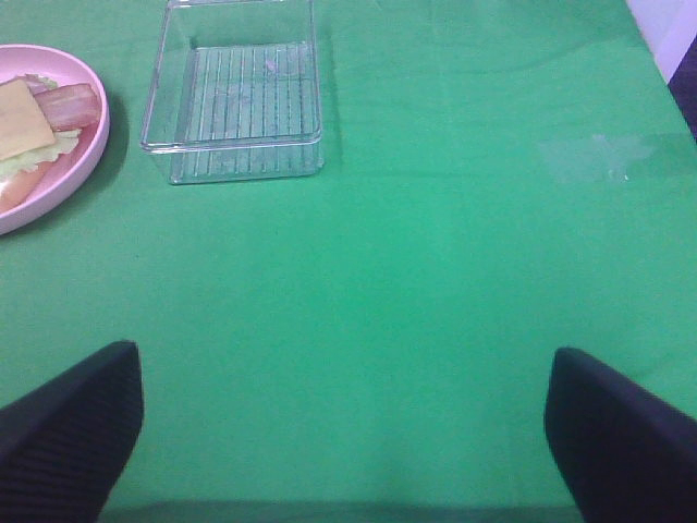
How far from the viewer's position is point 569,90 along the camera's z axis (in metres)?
0.482

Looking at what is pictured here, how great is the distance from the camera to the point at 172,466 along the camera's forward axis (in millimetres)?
312

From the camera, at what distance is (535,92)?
0.482 meters

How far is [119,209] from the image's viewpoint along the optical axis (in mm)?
416

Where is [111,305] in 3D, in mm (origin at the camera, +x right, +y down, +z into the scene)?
(-160, 43, 370)

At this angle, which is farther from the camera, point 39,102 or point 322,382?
point 39,102

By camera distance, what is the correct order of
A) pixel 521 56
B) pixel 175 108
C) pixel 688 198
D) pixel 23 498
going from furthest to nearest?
1. pixel 521 56
2. pixel 175 108
3. pixel 688 198
4. pixel 23 498

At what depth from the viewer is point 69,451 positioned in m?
0.090

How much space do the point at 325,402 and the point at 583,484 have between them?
0.236 meters

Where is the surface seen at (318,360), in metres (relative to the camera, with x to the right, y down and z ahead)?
(-0.019, 0.075, 0.345)

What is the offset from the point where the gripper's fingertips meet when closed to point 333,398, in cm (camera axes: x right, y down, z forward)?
(-0.9, 6.4, 21.1)

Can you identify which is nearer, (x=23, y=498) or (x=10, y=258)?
(x=23, y=498)

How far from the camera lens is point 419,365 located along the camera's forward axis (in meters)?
0.342

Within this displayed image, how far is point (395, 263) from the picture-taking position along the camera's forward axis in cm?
38.4

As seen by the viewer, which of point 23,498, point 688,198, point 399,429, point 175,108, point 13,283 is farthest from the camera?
point 175,108

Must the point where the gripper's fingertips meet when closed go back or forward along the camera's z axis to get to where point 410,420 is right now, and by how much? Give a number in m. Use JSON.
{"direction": "forward", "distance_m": 0.203}

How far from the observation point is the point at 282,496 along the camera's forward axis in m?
0.302

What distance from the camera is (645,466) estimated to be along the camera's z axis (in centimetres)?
8.8

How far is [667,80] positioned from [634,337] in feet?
0.990

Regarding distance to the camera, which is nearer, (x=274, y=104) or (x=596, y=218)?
(x=596, y=218)

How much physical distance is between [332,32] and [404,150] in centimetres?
17.1

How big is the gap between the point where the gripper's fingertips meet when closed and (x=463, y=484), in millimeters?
219

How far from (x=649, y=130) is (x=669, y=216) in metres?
0.089

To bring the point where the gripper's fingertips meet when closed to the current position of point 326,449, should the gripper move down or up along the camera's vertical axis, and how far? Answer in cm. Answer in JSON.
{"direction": "down", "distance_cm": 8.8}

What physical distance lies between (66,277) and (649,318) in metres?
0.394

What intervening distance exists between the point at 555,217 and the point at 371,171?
14.3cm

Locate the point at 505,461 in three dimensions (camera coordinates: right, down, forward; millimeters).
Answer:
(89, 124, 310)
